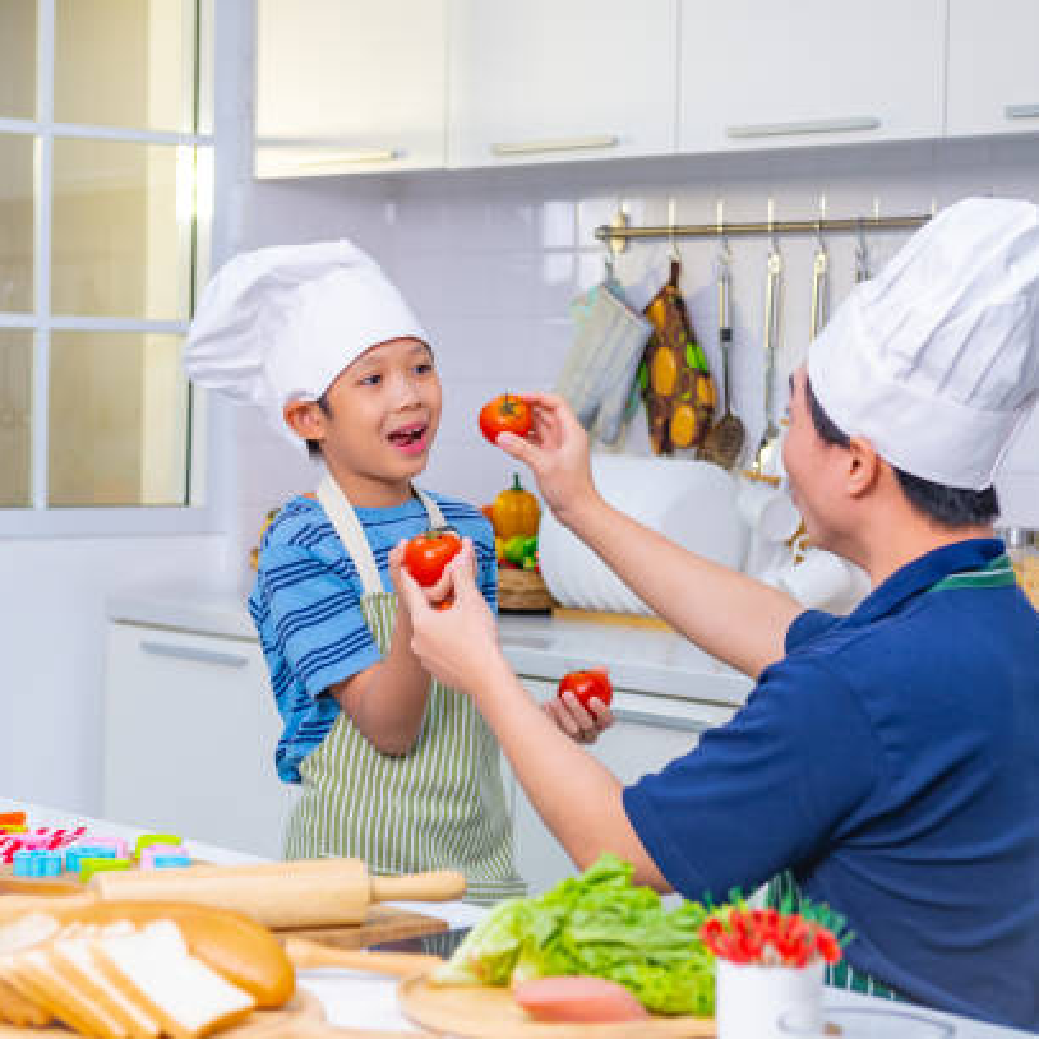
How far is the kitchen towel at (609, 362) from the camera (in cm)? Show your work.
Opposite edges: (620, 287), (584, 428)
Physical size ≈ 27.7 cm
Size in pixels = √((620 − 584)² + (428 − 287)²) = 146 px
Focal length ≈ 1920 px
Distance from the camera = focal length × physical size ÷ size in pixels = 1920 × 27.7 ÷ 146 = 364.3 cm
